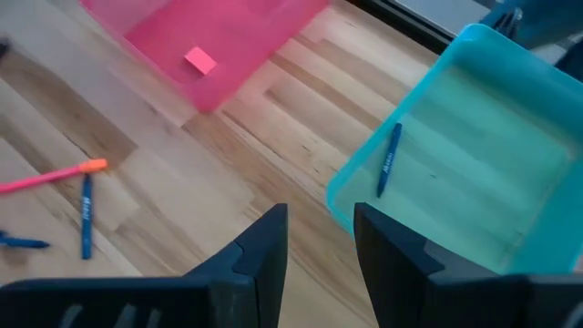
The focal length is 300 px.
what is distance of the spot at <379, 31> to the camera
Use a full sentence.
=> The z-distance from the camera to the spot at <379, 31> is 38.5 centimeters.
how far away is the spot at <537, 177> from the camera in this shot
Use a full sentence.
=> From where the picture was taken, the spot at <537, 177> is about 32.1 centimeters away.
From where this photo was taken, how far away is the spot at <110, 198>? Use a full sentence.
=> From where the picture was taken, the spot at <110, 198> is about 30.7 centimeters away.
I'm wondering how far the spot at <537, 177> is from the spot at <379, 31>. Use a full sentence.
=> distance from the spot at <379, 31> to the spot at <537, 177> is roughly 25.3 centimeters
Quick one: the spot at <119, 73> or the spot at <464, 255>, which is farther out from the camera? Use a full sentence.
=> Of the two, the spot at <464, 255> and the spot at <119, 73>, the farther is the spot at <119, 73>.
